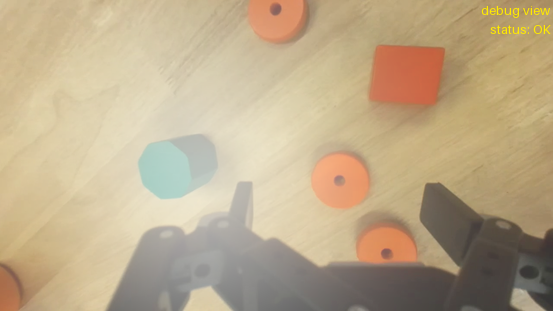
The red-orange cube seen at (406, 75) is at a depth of 0.161 m.
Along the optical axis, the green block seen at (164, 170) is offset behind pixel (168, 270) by 0.108 m.
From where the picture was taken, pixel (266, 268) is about 0.085 m away.
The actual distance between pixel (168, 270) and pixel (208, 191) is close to 0.149 m.
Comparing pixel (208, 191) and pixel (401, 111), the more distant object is pixel (208, 191).
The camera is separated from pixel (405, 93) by 0.163 m.
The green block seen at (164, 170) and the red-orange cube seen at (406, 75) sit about 0.151 m from each other.
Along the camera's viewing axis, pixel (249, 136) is 0.223 m out.
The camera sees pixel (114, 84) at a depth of 0.243 m.
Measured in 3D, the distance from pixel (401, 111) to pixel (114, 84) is 0.208 m.
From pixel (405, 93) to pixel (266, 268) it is 0.121 m.
